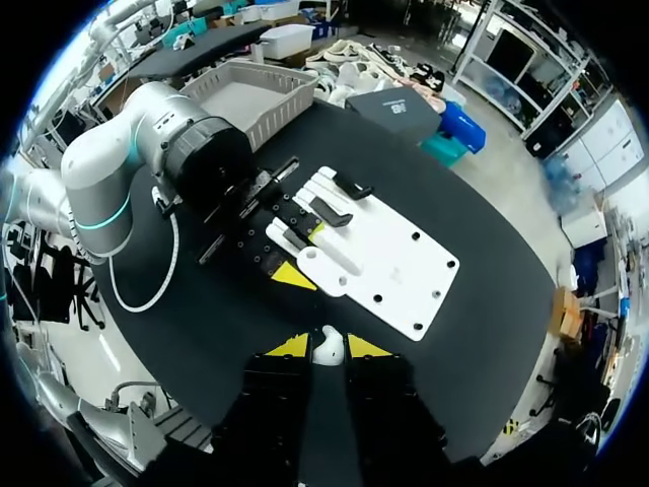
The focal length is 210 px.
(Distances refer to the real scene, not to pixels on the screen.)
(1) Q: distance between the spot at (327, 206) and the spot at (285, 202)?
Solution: 13.4 cm
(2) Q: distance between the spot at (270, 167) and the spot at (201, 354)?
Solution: 35.2 cm
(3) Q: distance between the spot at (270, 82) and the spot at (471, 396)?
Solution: 84.4 cm
